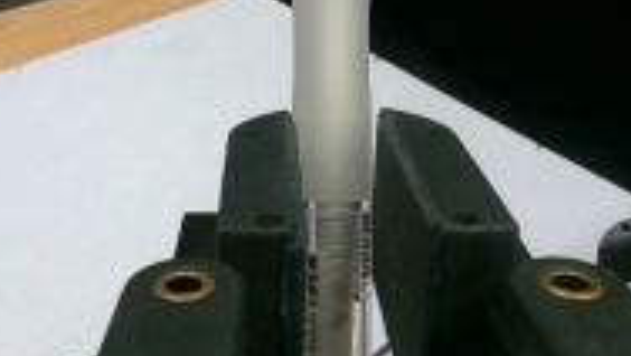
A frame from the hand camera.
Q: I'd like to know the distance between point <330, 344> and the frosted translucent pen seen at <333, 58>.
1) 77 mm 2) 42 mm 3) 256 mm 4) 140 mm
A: 2) 42 mm
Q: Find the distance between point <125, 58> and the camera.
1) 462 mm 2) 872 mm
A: 1) 462 mm
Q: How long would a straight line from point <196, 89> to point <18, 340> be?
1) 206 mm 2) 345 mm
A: 1) 206 mm
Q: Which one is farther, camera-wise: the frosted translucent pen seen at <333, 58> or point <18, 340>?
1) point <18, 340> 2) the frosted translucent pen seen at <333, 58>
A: 1) point <18, 340>
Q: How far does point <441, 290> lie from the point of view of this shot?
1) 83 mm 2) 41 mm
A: 1) 83 mm
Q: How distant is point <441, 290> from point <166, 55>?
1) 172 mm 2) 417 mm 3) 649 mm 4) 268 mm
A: 2) 417 mm
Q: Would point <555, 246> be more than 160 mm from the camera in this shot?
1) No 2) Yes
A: 2) Yes
